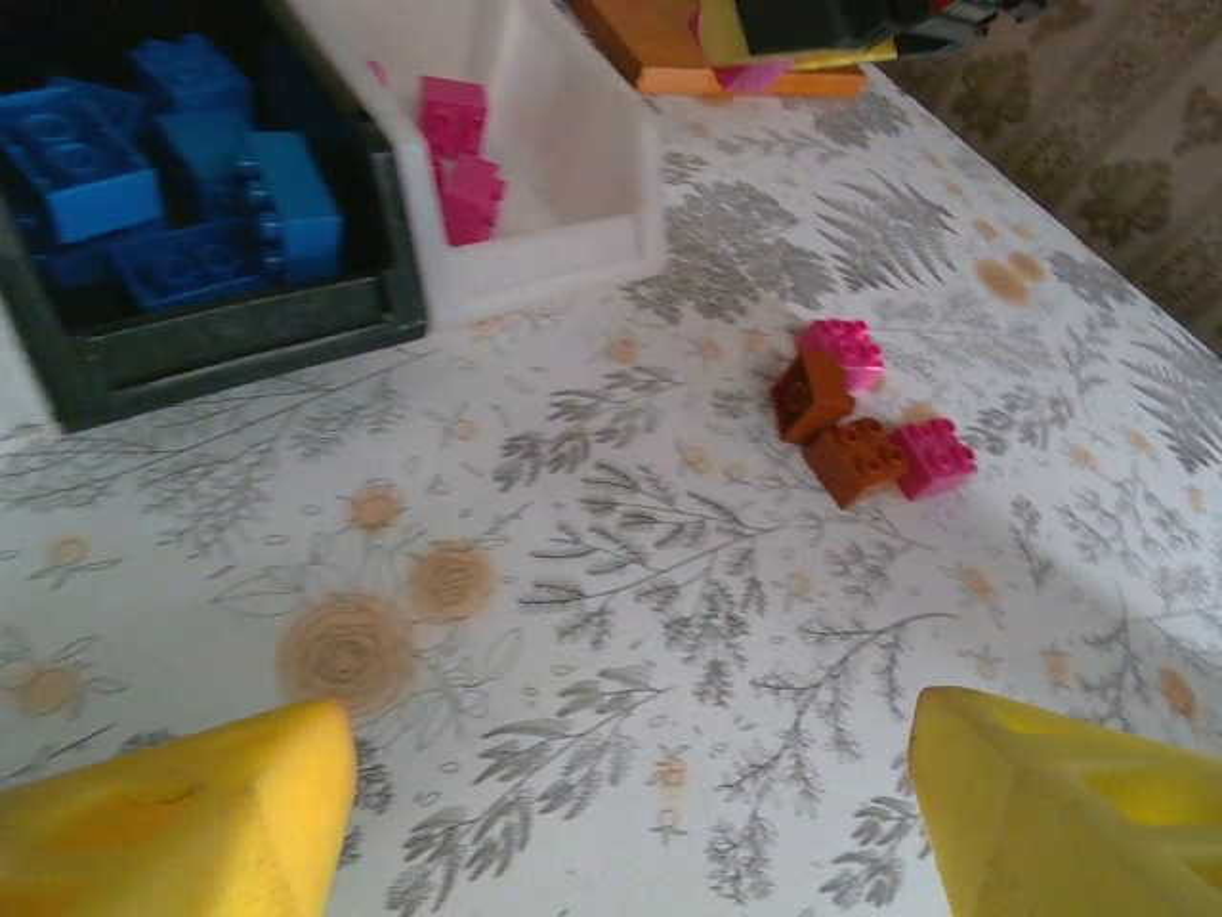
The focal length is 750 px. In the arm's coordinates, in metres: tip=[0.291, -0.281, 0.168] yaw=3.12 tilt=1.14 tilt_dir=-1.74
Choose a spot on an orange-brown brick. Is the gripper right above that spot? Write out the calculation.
Orange-brown brick: at (854, 457)
Spot straight below the gripper: (462, 897)
Gap right in the image ≈ 0.147 m
Gap up in the image ≈ 0.172 m
Image right, in the arm's axes = (cos(yaw), sin(yaw)) = (cos(3.12), sin(3.12)) = (-1.000, 0.022)
Image up, in the arm's axes = (-sin(yaw), cos(yaw)) = (-0.022, -1.000)
Move = gap right × image right + gap up × image up = 0.147 × (-1.000, 0.022) + 0.172 × (-0.022, -1.000) = (-0.151, -0.169) m
Goal = tip + move = (0.291, -0.281) + (-0.151, -0.169) = (0.140, -0.450) m
Distance to move = √((-0.151)² + (-0.169)²) = 0.227 m
Lined up (within 0.02 m)? 0.227 ≥ 0.02, so no
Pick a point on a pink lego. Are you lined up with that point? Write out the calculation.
Pink lego: at (940, 459)
Spot straight below the gripper: (462, 897)
Gap right in the image ≈ 0.194 m
Gap up in the image ≈ 0.180 m
Image right, in the arm's axes = (cos(yaw), sin(yaw)) = (cos(3.12), sin(3.12)) = (-1.000, 0.022)
Image up, in the arm's axes = (-sin(yaw), cos(yaw)) = (-0.022, -1.000)
Move = gap right × image right + gap up × image up = 0.194 × (-1.000, 0.022) + 0.180 × (-0.022, -1.000) = (-0.198, -0.176) m
Goal = tip + move = (0.291, -0.281) + (-0.198, -0.176) = (0.093, -0.457) m
Distance to move = √((-0.198)² + (-0.176)²) = 0.265 m
Lined up (within 0.02 m)? 0.265 ≥ 0.02, so no
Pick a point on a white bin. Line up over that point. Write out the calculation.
White bin: at (569, 128)
Spot straight below the gripper: (462, 897)
Gap right in the image ≈ 0.003 m
Gap up in the image ≈ 0.309 m
Image right, in the arm's axes = (cos(yaw), sin(yaw)) = (cos(3.12), sin(3.12)) = (-1.000, 0.022)
Image up, in the arm's axes = (-sin(yaw), cos(yaw)) = (-0.022, -1.000)
Move = gap right × image right + gap up × image up = 0.003 × (-1.000, 0.022) + 0.309 × (-0.022, -1.000) = (-0.010, -0.309) m
Goal = tip + move = (0.291, -0.281) + (-0.010, -0.309) = (0.281, -0.590) m
Distance to move = √((-0.010)² + (-0.309)²) = 0.309 m
Lined up to begin with (within 0.02 m)? 0.309 ≥ 0.02, so no
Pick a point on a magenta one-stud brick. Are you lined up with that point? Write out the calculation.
Magenta one-stud brick: at (842, 339)
Spot straight below the gripper: (462, 897)
Gap right in the image ≈ 0.155 m
Gap up in the image ≈ 0.245 m
Image right, in the arm's axes = (cos(yaw), sin(yaw)) = (cos(3.12), sin(3.12)) = (-1.000, 0.022)
Image up, in the arm's axes = (-sin(yaw), cos(yaw)) = (-0.022, -1.000)
Move = gap right × image right + gap up × image up = 0.155 × (-1.000, 0.022) + 0.245 × (-0.022, -1.000) = (-0.160, -0.242) m
Goal = tip + move = (0.291, -0.281) + (-0.160, -0.242) = (0.131, -0.523) m
Distance to move = √((-0.160)² + (-0.242)²) = 0.290 m
Lined up (within 0.02 m)? 0.290 ≥ 0.02, so no
